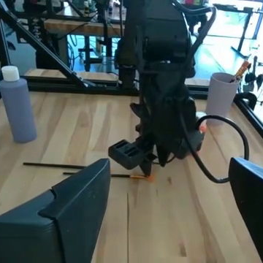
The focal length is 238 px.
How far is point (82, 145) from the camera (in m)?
0.539
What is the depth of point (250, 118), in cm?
70.1
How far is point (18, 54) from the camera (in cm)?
254.0
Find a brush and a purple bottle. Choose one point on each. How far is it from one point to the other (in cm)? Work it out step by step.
Brush: at (55, 166), depth: about 47.1 cm
Purple bottle: at (18, 106), depth: about 47.2 cm
Offset in the image plane: about 14.2 cm
Depth offset = 47.2 - 47.1 = 0.1 cm
Total distance = sqrt(offset in the image plane^2 + depth offset^2) = sqrt(14.2^2 + 0.1^2) = 14.2 cm
